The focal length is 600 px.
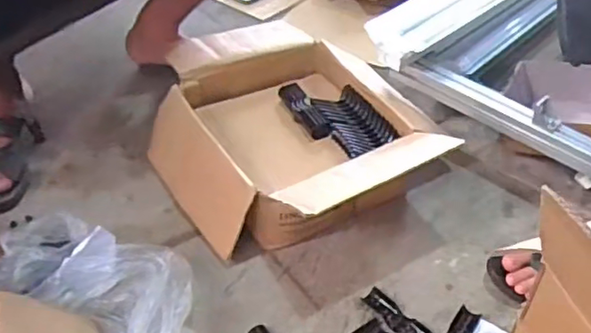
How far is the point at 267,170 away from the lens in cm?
99.1

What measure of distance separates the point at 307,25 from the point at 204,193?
59.7cm

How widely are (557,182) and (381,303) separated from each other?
433 millimetres

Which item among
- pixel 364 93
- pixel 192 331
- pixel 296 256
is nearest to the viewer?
pixel 192 331

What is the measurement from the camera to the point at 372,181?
78.9 centimetres

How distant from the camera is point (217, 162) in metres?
0.930

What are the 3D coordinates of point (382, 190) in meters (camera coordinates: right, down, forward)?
(0.149, 0.042, 1.018)

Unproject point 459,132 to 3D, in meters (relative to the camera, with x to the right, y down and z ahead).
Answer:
(0.327, -0.069, 1.171)

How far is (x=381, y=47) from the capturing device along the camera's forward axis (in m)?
1.052

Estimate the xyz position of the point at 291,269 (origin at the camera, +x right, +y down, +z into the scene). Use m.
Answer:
(-0.005, 0.158, 0.930)

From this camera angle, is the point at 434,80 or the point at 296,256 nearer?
the point at 296,256

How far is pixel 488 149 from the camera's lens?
113.3cm

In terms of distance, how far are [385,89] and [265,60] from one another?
8.95 inches

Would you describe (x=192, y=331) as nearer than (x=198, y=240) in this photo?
Yes

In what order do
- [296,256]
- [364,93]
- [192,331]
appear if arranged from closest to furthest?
1. [192,331]
2. [296,256]
3. [364,93]

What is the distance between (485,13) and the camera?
1145 millimetres

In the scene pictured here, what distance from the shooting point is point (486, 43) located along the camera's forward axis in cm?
117.7

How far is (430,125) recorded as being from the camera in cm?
105.2

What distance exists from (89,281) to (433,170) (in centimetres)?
58.9

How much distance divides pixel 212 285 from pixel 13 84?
51.6 cm

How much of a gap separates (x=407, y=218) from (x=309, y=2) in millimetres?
761

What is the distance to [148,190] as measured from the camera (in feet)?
3.505
